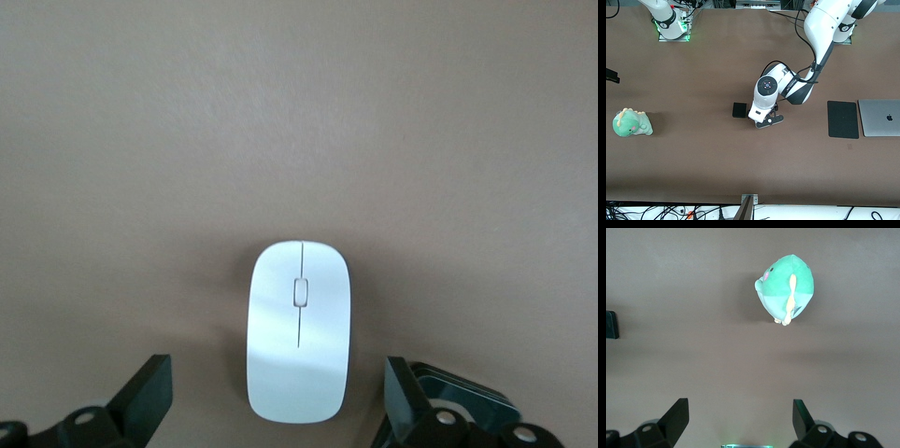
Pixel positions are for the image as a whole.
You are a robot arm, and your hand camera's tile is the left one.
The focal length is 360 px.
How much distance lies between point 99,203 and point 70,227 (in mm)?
23

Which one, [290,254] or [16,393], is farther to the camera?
[16,393]

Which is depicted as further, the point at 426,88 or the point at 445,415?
the point at 426,88

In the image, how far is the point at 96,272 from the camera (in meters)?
0.22

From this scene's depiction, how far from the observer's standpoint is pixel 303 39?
0.21m

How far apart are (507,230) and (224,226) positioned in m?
0.17

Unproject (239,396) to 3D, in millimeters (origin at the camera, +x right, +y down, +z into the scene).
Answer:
(-40, 109, 233)

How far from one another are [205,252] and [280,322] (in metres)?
0.06

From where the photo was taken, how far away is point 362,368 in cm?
23.2

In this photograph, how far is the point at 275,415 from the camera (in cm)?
21.5

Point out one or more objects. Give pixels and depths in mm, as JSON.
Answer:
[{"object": "mouse", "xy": [299, 331], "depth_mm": 206}]

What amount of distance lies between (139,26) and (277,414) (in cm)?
23.9

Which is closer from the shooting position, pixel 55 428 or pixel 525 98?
pixel 55 428

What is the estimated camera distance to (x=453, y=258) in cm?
22.4

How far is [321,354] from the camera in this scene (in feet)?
0.68

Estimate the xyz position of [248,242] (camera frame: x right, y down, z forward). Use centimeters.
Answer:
(-3.2, 0.9, 22.1)

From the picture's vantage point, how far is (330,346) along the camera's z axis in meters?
0.21

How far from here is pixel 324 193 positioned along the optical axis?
0.22 meters
